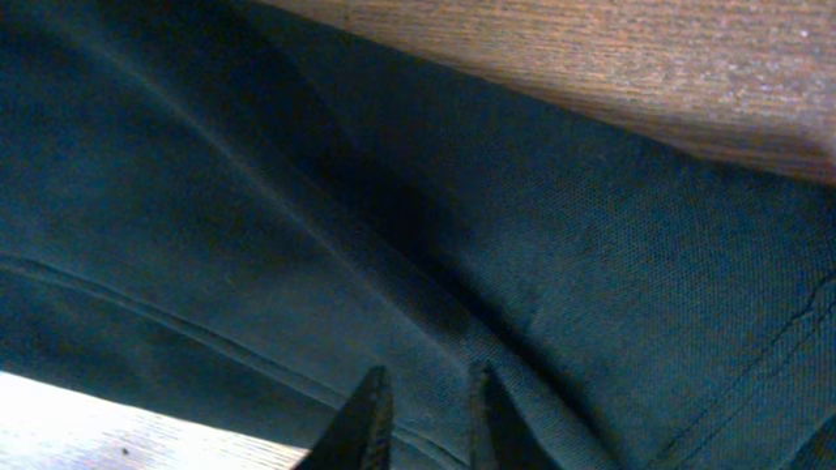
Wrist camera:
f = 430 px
<question>Tell me how far the end effector's fingertips are from the garment near x=303, y=213. Give it in cm. No need to be exact. Format: JSON</question>
<answer>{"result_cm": 7}</answer>
